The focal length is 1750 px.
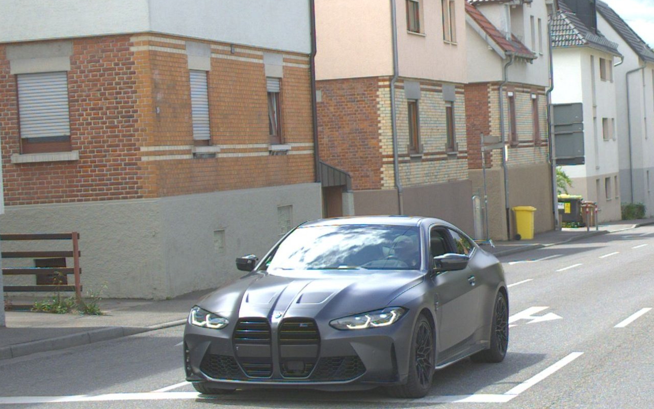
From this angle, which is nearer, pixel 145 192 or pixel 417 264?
pixel 417 264

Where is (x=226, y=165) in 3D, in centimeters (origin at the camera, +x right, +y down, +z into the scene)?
(-177, -69, 3090)

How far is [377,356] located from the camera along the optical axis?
13047 millimetres

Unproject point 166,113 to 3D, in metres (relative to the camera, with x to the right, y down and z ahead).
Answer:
(-2.60, -1.47, 28.49)

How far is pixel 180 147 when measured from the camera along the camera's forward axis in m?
28.9

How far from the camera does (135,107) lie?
2861 cm

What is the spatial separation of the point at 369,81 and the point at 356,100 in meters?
0.57

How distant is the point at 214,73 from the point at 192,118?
1.50 meters

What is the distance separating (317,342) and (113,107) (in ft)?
53.1

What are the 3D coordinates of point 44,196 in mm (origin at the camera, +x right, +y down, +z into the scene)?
(-4698, -134, 29192)

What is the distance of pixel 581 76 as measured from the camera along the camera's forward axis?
252ft

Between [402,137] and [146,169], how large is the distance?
1511cm

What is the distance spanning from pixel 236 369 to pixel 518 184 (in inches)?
1679

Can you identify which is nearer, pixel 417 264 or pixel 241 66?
pixel 417 264

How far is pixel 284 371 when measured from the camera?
13.2m

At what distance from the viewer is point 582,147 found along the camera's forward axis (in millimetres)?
63670

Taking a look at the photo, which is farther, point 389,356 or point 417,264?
point 417,264

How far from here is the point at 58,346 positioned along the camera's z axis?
65.1 ft

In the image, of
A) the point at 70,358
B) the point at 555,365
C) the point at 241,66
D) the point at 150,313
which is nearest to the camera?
the point at 555,365

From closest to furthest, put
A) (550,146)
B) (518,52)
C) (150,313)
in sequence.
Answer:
(150,313) → (518,52) → (550,146)

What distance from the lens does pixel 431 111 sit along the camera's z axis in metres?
45.5

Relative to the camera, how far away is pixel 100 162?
28913 mm

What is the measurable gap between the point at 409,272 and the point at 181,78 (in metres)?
15.1
